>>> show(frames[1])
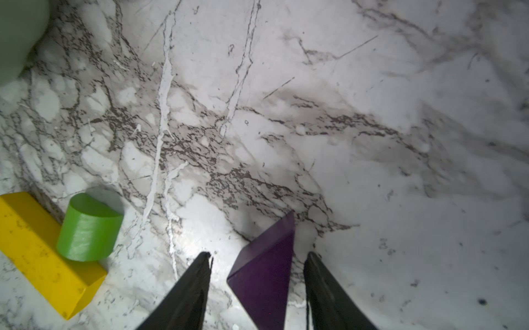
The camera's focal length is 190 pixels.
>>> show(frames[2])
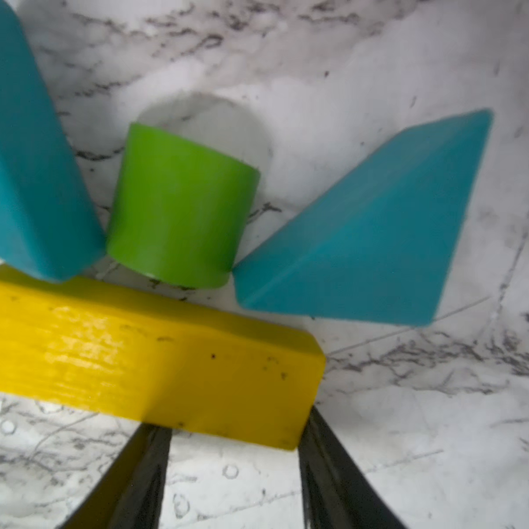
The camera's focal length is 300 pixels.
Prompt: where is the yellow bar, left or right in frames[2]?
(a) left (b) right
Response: a

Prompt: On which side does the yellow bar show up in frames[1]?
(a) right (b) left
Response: b

